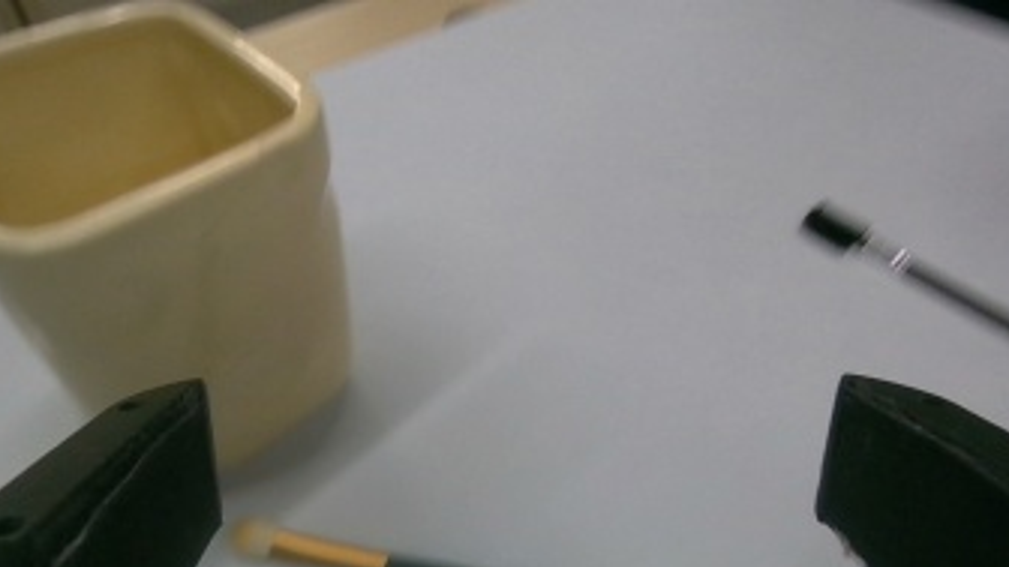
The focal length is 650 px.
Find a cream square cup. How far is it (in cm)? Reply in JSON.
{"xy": [133, 211], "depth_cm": 12.9}
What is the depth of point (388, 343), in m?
0.25
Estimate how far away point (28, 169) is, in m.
0.18
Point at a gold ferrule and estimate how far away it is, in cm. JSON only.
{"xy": [331, 550], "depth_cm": 19.9}
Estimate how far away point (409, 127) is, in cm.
34.3
